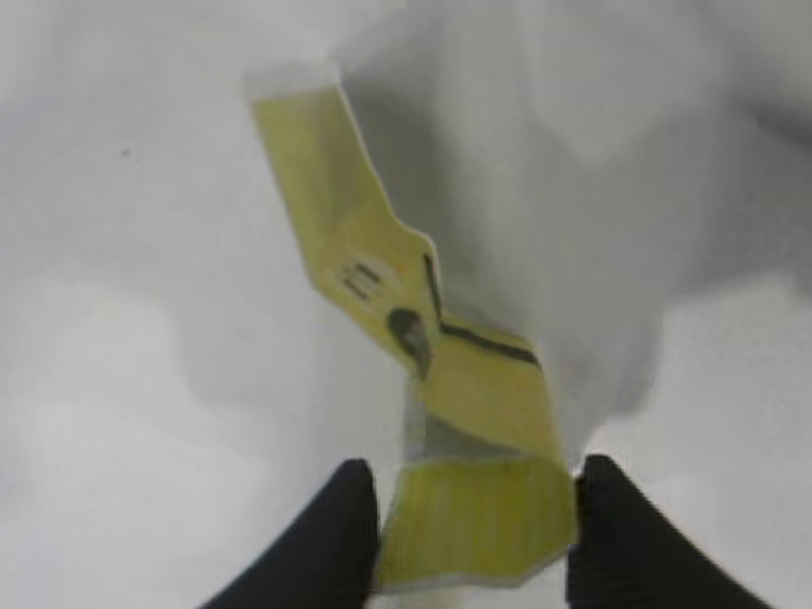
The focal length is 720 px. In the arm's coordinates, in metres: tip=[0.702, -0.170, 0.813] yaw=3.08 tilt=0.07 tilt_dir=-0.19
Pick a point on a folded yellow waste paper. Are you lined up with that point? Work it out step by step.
Folded yellow waste paper: at (442, 399)
Going straight down, the gripper lands at: (469, 479)
Offset right in the image: about -0.004 m
Offset up in the image: about 0.016 m
Image right, in the arm's axes = (cos(yaw), sin(yaw)) = (cos(3.08), sin(3.08)) = (-0.998, 0.062)
Image up, in the arm's axes = (-sin(yaw), cos(yaw)) = (-0.062, -0.998)
Move = offset right * image right + offset up * image up = -0.004 * (-0.998, 0.062) + 0.016 * (-0.062, -0.998) = (0.003, -0.016) m
Goal = tip + move = (0.702, -0.170) + (0.003, -0.016) = (0.705, -0.186) m
Length of the move = sqrt(0.003^2 + (-0.016)^2) = 0.016 m
Lined up (within 0.02 m)? 0.016 < 0.02, so yes
